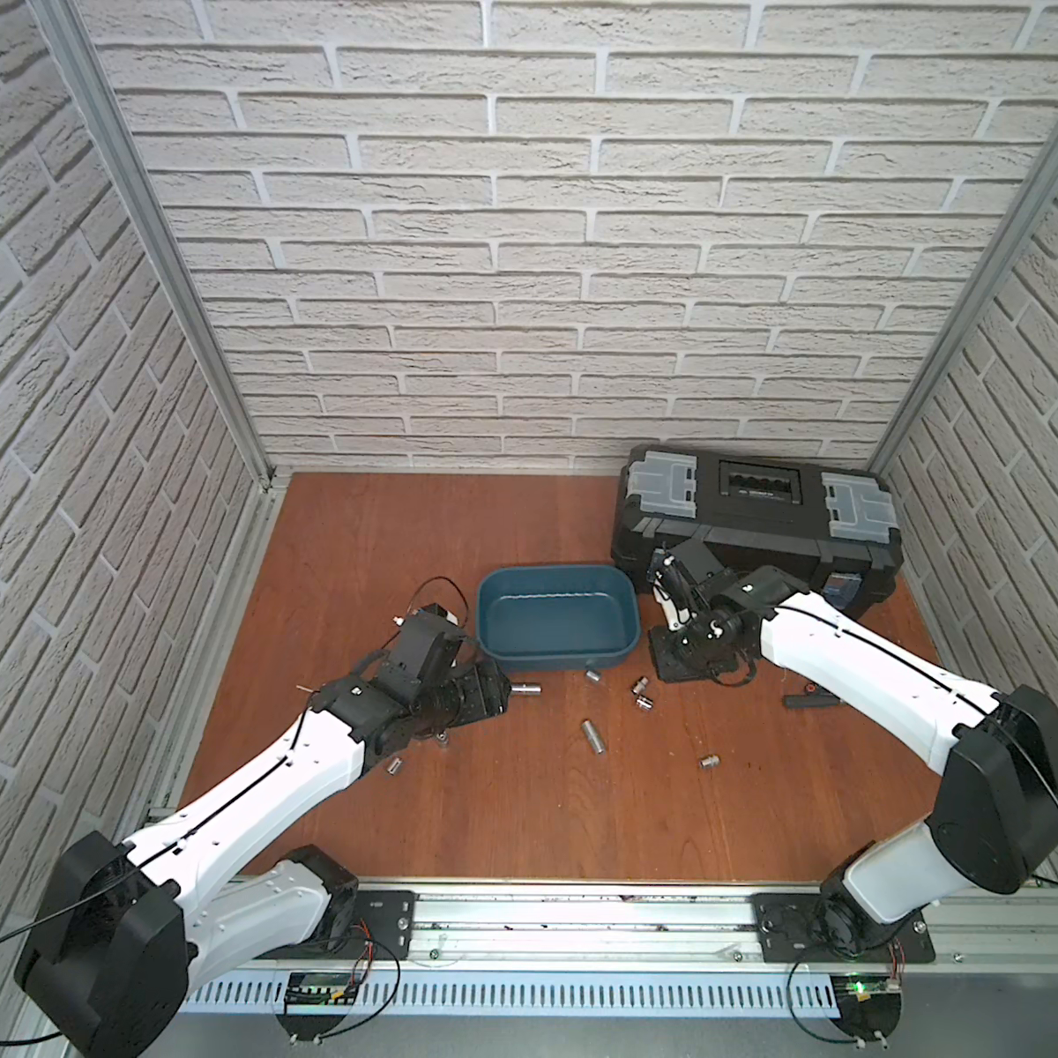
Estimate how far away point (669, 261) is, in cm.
94.5
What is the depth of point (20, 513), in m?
0.675
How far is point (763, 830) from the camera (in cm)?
83.3
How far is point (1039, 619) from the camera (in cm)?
85.3
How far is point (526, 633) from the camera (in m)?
1.002
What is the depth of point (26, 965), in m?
0.419
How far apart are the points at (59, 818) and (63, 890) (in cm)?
42.2
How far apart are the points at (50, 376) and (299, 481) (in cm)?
53.0
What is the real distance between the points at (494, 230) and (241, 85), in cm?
34.5
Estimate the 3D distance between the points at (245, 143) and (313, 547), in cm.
60.4
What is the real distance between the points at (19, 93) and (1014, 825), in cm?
112.1
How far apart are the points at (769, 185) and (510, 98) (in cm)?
35.9
